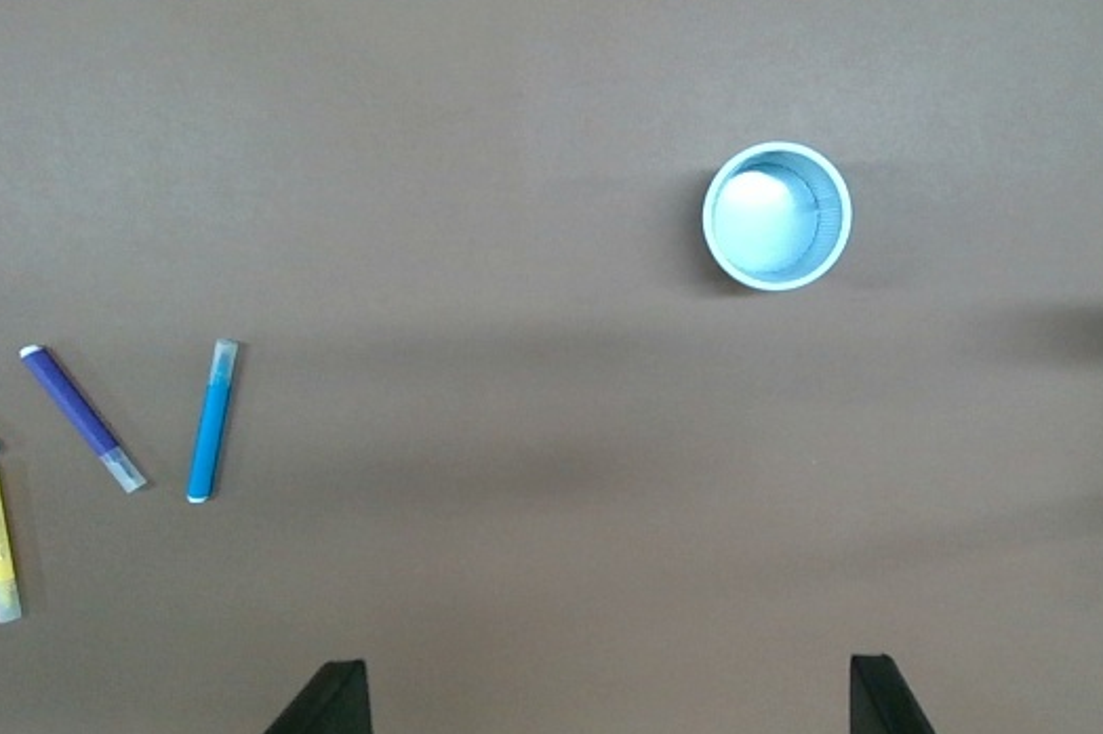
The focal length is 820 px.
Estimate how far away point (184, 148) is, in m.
0.587
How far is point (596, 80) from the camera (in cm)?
57.4
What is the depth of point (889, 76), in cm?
57.1
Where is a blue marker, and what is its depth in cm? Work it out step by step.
Location: (36, 356)
Opposite edges: (27, 345), (138, 488)
Apparent size = √((138 − 27)² + (488 − 345)²) = 181 px
Real size ≈ 13.3 cm
Depth = focal length × real size / apparent size = 820 × 13.3 / 181 = 60.3 cm
